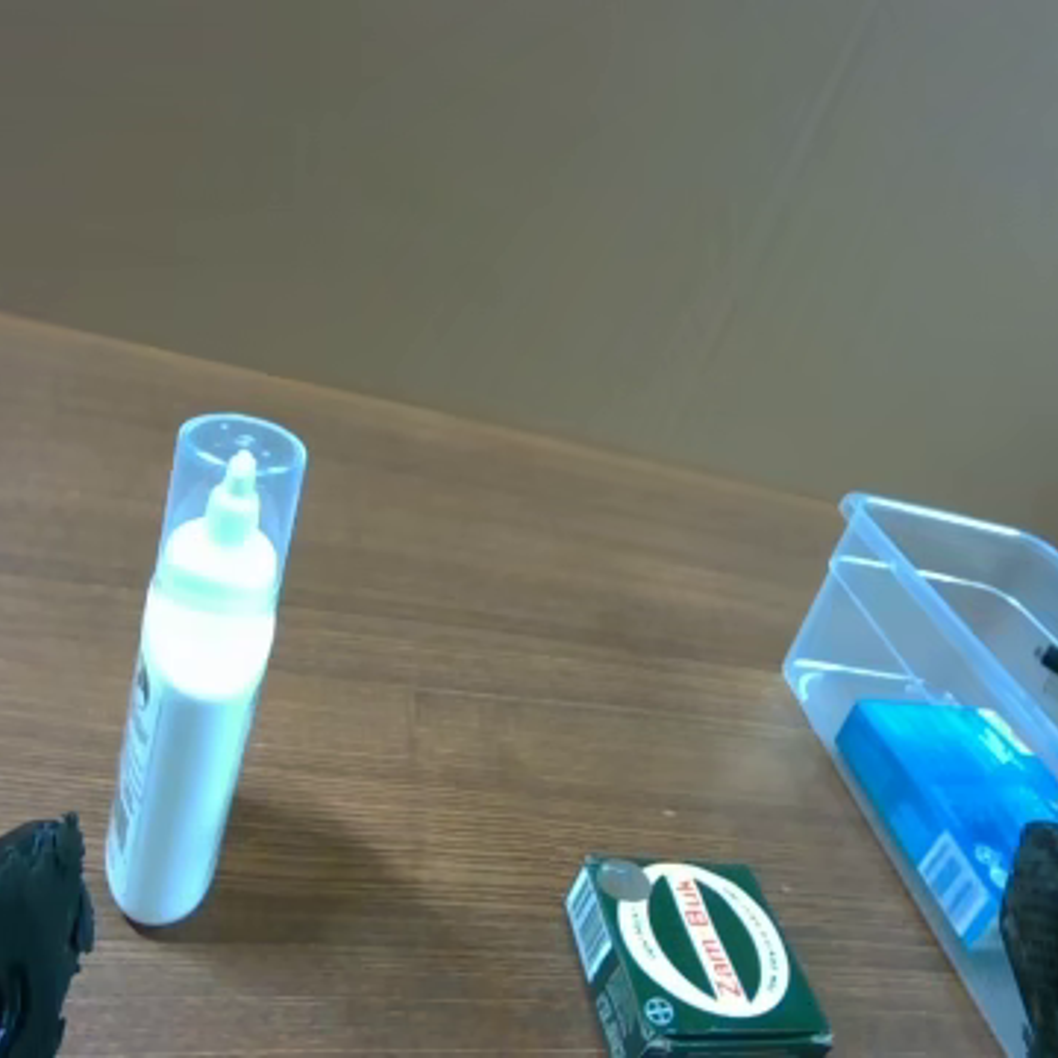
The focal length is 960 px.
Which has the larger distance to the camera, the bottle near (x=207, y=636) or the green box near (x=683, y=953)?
The green box.
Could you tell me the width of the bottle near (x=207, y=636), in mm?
28 millimetres.
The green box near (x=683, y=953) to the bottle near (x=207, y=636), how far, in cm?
16.7 centimetres.
